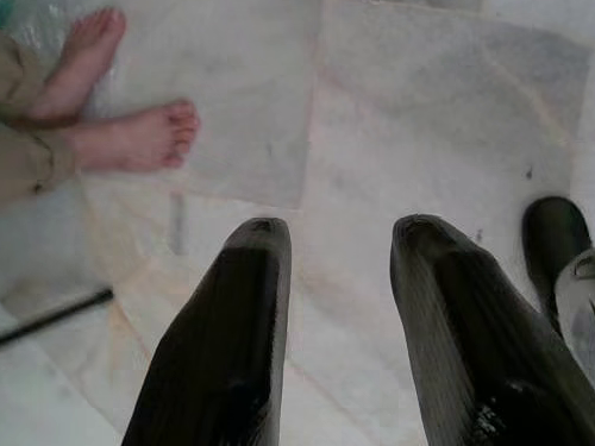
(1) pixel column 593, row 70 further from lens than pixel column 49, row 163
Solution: no
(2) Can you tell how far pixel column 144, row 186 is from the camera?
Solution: 0.764 m
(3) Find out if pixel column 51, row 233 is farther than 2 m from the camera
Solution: no
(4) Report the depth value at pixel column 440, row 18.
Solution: 0.588 m
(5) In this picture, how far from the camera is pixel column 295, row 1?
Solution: 0.642 m
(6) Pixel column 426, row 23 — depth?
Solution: 0.594 m
